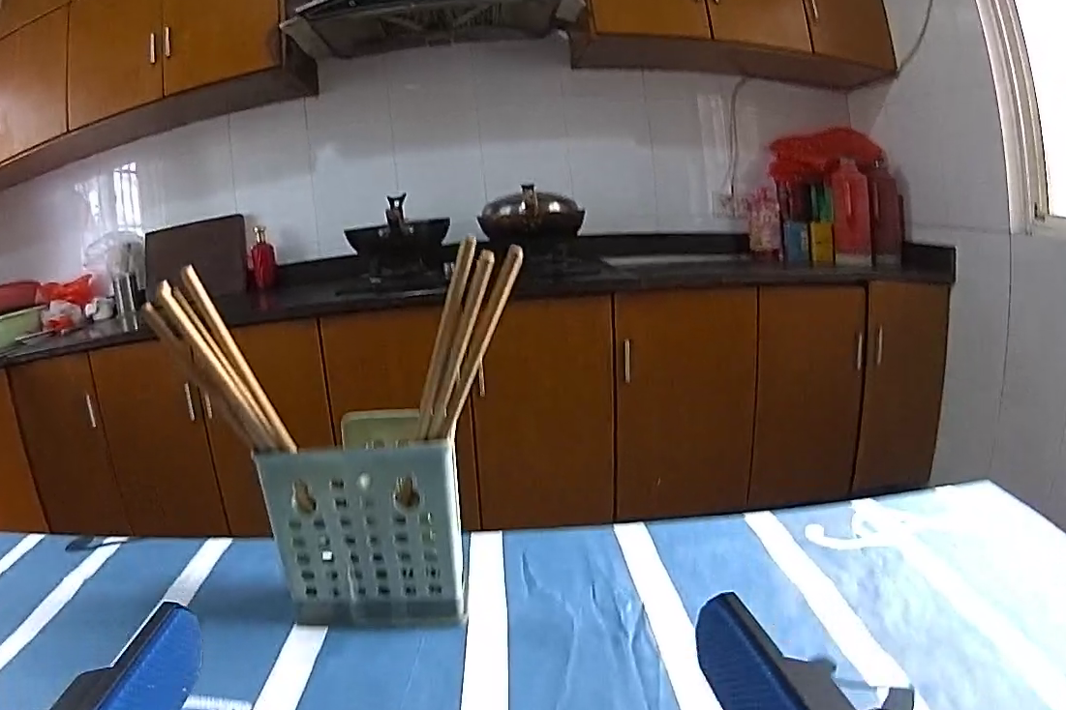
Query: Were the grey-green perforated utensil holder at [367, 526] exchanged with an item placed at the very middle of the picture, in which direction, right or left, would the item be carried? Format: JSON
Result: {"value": "left"}
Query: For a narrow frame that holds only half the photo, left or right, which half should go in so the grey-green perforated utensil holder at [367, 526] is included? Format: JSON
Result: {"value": "left"}
